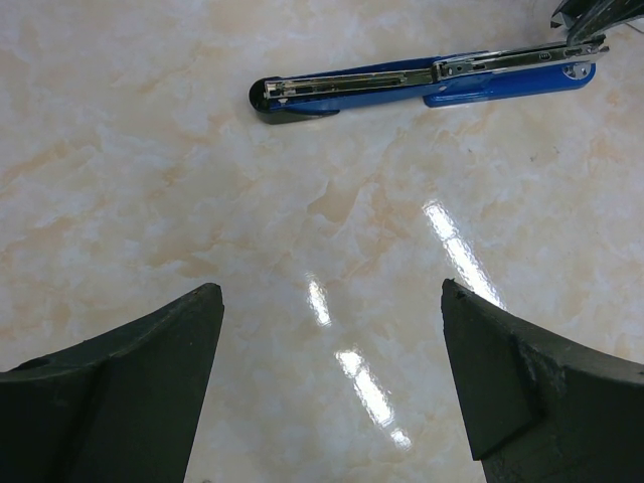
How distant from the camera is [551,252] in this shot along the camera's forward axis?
1.029 ft

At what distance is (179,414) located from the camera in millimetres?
109

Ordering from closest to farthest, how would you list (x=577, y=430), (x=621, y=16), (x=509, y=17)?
1. (x=577, y=430)
2. (x=621, y=16)
3. (x=509, y=17)

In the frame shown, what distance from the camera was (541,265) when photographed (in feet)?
1.022

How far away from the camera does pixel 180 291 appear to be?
28.4cm

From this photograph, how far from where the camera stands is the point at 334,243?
0.299 meters

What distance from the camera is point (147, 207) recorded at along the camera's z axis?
28.9 centimetres

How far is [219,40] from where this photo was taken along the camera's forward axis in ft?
1.018

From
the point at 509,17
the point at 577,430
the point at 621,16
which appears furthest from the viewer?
the point at 509,17

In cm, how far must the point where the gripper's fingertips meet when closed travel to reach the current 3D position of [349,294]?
14.8

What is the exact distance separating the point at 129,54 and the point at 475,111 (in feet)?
0.917

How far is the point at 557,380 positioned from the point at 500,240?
0.857ft

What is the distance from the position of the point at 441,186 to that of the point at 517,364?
0.243 metres

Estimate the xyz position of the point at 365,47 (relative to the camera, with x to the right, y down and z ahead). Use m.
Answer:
(0.032, -0.160, 0.321)

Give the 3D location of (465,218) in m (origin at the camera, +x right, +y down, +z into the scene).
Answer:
(0.109, -0.018, 0.311)

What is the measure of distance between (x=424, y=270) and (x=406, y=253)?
0.75 inches

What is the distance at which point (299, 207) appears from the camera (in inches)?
11.80

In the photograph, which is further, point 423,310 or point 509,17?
point 509,17

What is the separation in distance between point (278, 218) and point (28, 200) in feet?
0.593

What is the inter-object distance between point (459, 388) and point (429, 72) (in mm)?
248

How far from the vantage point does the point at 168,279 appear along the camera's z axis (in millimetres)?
284

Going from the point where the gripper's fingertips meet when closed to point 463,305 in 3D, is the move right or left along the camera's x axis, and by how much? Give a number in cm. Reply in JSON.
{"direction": "right", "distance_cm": 4.1}

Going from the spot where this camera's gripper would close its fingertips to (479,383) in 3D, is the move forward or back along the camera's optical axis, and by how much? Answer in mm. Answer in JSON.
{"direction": "back", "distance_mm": 41}

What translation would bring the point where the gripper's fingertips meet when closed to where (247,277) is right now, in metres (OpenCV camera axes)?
(-0.060, 0.007, 0.141)

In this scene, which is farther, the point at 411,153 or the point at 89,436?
the point at 411,153

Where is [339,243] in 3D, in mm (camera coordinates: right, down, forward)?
(9, 1, 299)

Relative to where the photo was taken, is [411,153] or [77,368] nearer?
[77,368]
